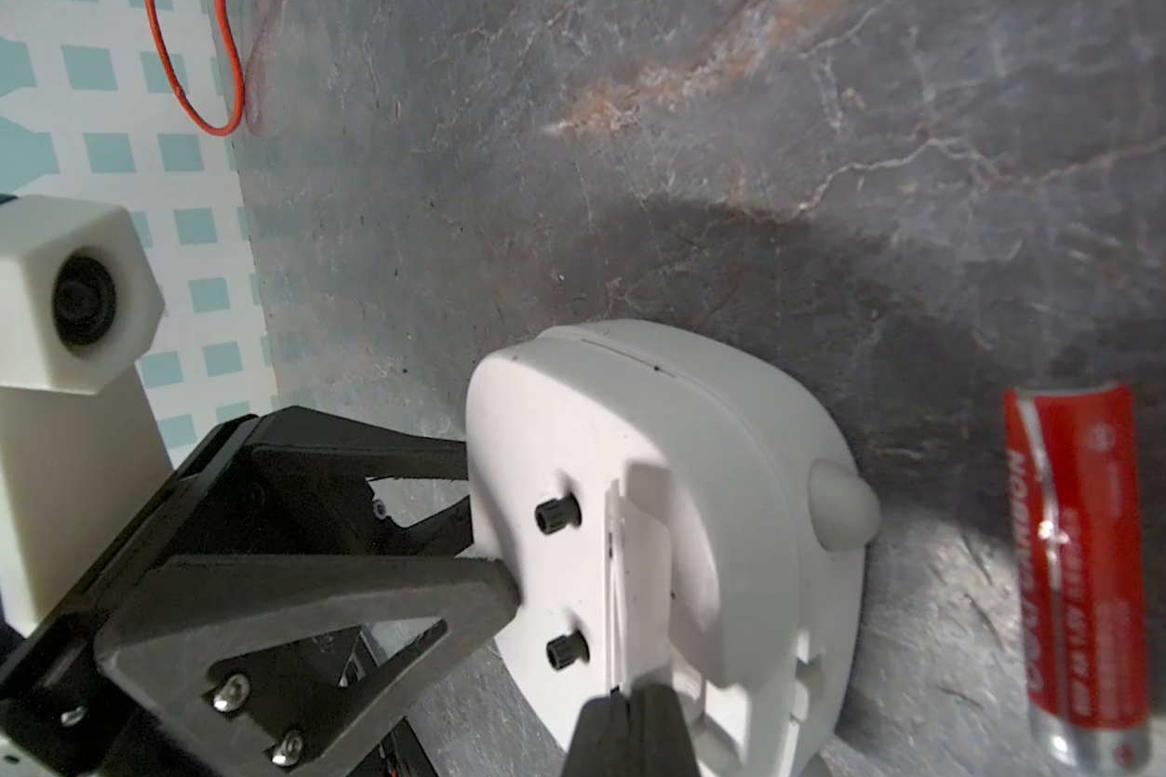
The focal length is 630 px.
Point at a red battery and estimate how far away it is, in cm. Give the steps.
Pixel: (1071, 432)
Endpoints: (1068, 391), (1089, 771)
Apparent size = sqrt((1089 - 1068)^2 + (771 - 391)^2) = 381 px
Physical size ≈ 4.7 cm
Distance from the camera = focal length * physical size / apparent size = 630 * 4.7 / 381 = 7.8 cm
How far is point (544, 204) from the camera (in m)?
0.18
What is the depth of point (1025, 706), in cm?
10.0
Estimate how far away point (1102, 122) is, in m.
0.08
